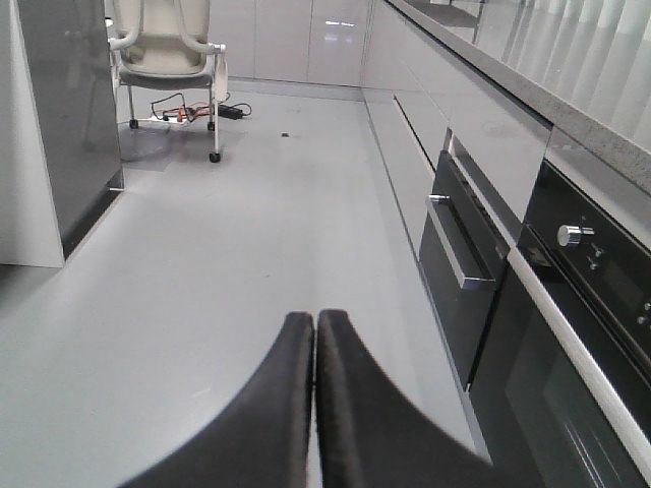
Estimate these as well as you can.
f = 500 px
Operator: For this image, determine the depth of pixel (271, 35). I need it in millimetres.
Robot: Around 3702 millimetres.
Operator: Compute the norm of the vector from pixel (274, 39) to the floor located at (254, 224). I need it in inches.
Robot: Roughly 84.6 inches.
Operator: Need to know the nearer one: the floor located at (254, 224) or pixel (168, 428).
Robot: I'd say pixel (168, 428).
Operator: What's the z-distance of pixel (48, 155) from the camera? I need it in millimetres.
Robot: Depth: 1560 millimetres.
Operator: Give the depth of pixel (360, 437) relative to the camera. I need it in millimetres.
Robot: 69 millimetres.
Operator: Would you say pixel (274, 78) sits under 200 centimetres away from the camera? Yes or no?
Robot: No.
